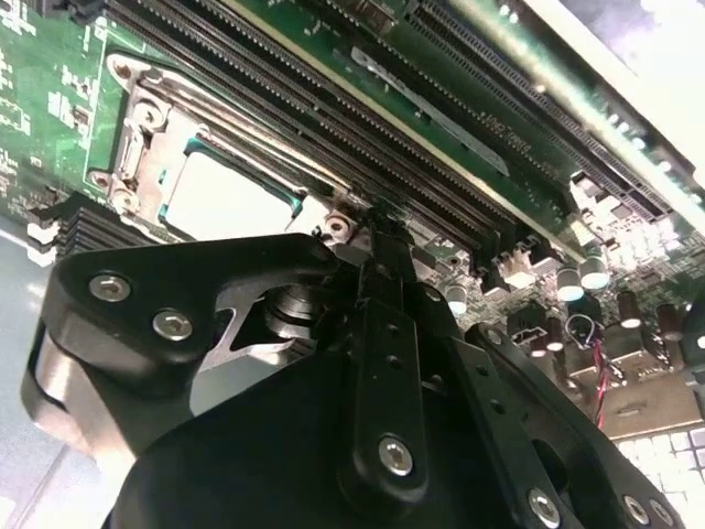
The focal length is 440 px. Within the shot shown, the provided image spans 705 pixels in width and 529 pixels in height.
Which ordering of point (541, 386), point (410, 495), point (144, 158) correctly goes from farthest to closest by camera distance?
point (144, 158)
point (541, 386)
point (410, 495)

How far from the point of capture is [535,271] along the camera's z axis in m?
0.133

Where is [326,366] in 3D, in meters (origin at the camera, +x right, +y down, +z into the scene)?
(-0.004, 0.019, 0.082)

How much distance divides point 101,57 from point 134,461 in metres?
0.121

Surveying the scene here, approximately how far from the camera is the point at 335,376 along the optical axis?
8.1 centimetres

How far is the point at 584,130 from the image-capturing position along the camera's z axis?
106 mm

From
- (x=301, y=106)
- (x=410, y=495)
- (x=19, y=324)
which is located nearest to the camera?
(x=410, y=495)

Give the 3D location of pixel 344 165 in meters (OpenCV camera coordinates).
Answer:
(-0.002, -0.030, 0.138)

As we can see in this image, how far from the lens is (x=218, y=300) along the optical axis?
8.5 cm

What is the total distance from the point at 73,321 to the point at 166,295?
1.5 centimetres

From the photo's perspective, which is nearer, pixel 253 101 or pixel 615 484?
pixel 615 484

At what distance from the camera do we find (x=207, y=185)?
14.9 centimetres

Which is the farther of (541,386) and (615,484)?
(541,386)

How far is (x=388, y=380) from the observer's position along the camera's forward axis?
0.076 meters

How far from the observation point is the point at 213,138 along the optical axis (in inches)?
5.41

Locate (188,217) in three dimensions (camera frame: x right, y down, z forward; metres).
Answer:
(-0.060, -0.017, 0.163)

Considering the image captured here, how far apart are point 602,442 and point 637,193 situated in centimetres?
6.6

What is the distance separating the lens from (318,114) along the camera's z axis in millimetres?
126

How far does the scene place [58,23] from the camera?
0.407 ft

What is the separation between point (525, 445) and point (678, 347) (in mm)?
119

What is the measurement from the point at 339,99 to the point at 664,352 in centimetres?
14.5

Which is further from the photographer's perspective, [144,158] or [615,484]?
[144,158]

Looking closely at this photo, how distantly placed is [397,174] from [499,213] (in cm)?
3.5
